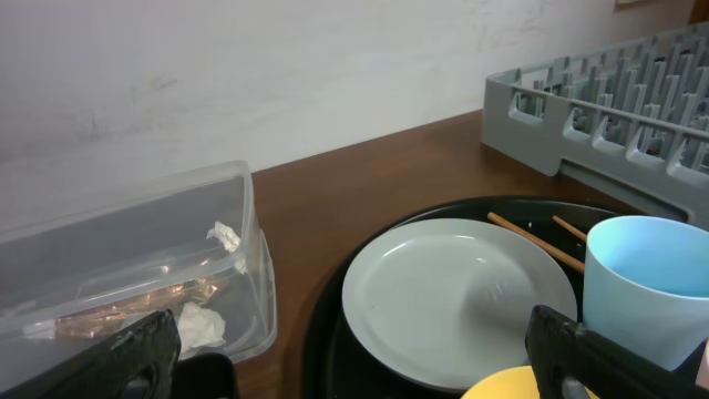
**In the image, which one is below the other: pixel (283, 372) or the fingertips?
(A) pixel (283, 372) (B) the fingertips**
A

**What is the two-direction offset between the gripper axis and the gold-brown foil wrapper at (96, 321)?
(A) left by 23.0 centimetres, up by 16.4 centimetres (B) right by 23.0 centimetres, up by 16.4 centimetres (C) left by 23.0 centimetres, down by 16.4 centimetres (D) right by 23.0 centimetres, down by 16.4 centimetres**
C

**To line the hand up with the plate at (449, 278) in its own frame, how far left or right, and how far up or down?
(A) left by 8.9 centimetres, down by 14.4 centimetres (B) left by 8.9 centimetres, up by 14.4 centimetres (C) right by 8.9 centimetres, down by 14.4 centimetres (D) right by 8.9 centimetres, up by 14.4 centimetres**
C

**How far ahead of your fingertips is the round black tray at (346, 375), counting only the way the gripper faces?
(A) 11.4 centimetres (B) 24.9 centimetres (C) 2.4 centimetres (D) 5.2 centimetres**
A

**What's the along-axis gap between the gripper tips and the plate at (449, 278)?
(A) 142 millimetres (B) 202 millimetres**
B

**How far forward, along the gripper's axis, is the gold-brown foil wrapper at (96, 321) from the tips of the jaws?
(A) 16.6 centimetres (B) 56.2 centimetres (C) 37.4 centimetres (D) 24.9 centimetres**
A

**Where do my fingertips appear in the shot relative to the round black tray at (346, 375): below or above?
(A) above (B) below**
A

